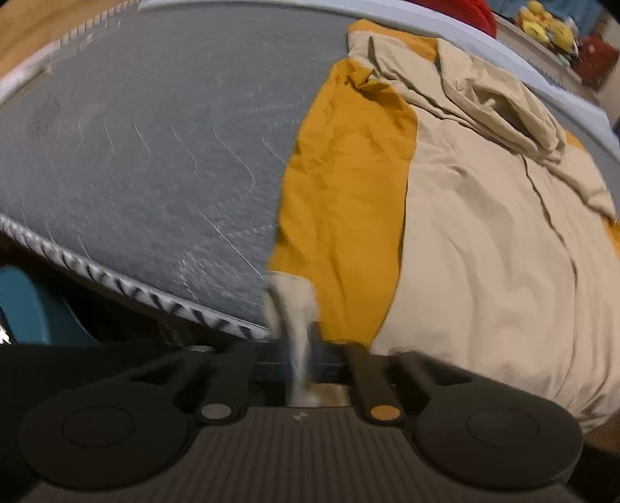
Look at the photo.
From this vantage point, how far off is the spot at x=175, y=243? The depth is 17.4 centimeters.
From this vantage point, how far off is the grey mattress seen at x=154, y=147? The depth is 21.6 centimeters.
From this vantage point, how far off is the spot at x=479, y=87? The depth is 30.0 centimeters.
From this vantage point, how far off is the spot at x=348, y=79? The depth is 28.8 centimeters.
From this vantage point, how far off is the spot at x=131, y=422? The depth is 4.8 centimeters.
